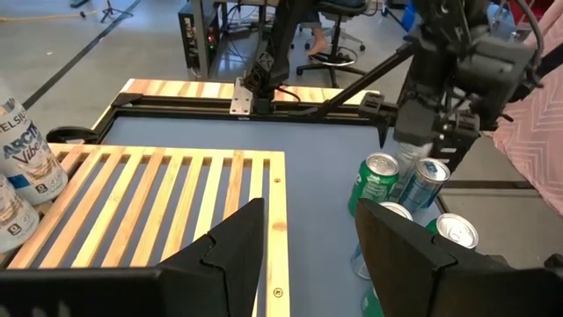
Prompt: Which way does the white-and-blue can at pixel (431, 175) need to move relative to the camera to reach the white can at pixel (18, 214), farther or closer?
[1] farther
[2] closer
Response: [2] closer

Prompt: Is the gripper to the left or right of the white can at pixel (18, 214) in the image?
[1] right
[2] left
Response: [1] right

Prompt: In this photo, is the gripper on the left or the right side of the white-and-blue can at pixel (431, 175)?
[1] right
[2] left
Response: [2] left

